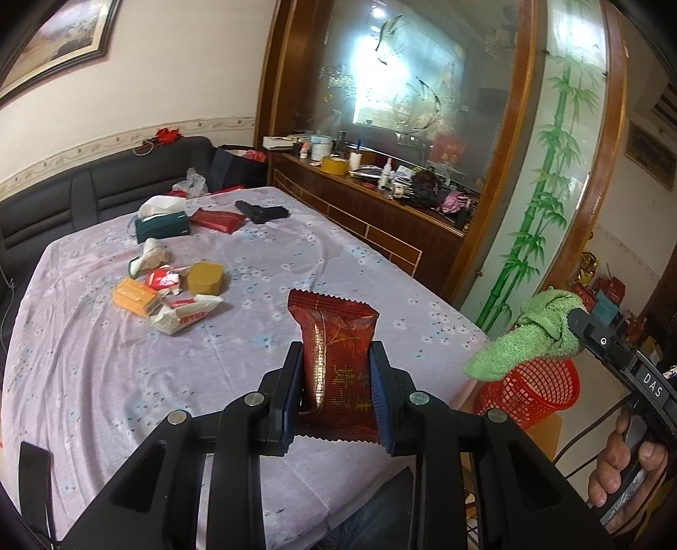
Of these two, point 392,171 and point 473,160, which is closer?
point 473,160

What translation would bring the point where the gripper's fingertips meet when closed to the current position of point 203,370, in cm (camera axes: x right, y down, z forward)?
(-18.6, 8.9, 18.3)

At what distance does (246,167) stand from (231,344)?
1287mm

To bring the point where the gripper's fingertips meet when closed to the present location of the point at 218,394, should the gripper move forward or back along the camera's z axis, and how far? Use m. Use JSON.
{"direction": "forward", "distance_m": 0.160}

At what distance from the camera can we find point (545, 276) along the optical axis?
59.2 cm

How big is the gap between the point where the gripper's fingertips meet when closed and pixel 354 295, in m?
0.375

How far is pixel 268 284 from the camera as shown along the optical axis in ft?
1.604

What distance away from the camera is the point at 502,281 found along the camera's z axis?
723 mm

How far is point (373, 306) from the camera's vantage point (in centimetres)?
48.7

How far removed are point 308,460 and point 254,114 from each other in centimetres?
209.4

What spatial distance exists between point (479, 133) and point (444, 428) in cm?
86.2

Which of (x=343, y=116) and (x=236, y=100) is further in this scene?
(x=236, y=100)

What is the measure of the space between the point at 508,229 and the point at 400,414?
2.620 feet

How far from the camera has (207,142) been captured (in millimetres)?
1390

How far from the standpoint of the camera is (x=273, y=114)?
1254mm

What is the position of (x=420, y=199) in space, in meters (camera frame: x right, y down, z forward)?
(0.250, -0.245, 0.722)

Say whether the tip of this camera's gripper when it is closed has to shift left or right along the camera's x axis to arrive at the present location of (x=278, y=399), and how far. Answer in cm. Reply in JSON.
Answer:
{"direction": "left", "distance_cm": 1.9}

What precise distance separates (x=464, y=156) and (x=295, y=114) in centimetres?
106.4

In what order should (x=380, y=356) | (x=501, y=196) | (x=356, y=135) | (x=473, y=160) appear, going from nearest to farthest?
(x=380, y=356) < (x=501, y=196) < (x=473, y=160) < (x=356, y=135)

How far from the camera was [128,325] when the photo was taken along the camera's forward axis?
1.092 feet

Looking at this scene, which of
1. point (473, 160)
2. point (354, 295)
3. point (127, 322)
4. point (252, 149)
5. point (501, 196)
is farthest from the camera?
point (252, 149)

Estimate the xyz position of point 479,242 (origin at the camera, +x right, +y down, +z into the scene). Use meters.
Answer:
(0.385, -0.107, 0.625)

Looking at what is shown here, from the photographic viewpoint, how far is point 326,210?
101.5 cm

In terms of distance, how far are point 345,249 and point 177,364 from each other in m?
0.458

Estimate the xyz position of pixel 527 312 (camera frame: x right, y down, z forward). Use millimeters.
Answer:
(155, 25, 169)

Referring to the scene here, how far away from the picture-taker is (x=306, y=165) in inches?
40.09

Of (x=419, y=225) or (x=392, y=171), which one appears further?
(x=392, y=171)
